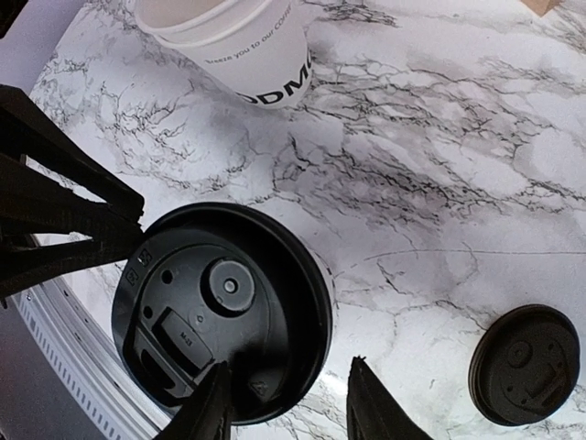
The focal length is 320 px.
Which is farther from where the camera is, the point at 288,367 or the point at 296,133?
the point at 296,133

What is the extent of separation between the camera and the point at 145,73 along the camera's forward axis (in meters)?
0.303

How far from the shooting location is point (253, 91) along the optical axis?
0.208 metres

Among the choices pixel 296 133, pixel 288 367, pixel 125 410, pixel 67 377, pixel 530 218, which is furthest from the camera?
pixel 67 377

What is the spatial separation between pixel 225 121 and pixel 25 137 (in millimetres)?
186

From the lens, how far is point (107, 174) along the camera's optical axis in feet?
0.355

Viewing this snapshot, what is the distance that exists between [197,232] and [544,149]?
0.237m

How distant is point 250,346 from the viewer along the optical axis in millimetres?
96

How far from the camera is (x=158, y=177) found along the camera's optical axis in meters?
0.272

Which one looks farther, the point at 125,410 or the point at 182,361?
the point at 125,410

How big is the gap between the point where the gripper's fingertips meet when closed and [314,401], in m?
0.138

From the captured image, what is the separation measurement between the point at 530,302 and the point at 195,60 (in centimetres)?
26.7

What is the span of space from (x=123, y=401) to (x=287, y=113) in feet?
1.056

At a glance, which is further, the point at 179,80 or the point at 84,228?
the point at 179,80

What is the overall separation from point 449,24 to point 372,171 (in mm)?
152

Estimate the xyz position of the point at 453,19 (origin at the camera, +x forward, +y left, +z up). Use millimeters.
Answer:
(206, -143, 168)

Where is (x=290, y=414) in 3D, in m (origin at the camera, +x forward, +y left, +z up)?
(0.206, -0.004, -0.148)

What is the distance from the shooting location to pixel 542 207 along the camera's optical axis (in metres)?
0.171

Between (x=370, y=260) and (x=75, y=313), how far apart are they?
1.043 ft

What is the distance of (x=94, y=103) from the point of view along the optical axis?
32.8 cm

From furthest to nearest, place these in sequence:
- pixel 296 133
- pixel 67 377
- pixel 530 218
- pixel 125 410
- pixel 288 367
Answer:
pixel 67 377 → pixel 125 410 → pixel 296 133 → pixel 530 218 → pixel 288 367

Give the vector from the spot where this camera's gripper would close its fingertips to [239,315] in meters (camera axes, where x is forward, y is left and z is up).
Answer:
(0.004, 0.016, 0.020)

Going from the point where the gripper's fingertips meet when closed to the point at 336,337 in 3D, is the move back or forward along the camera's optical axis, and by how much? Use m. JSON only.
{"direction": "forward", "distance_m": 0.112}

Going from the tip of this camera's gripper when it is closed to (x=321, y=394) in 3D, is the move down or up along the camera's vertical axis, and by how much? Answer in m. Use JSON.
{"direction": "down", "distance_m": 0.076}

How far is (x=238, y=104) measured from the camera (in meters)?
0.256

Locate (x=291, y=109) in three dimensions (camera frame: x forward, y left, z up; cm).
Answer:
(24.0, -0.5, 8.5)

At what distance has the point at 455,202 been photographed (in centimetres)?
19.3
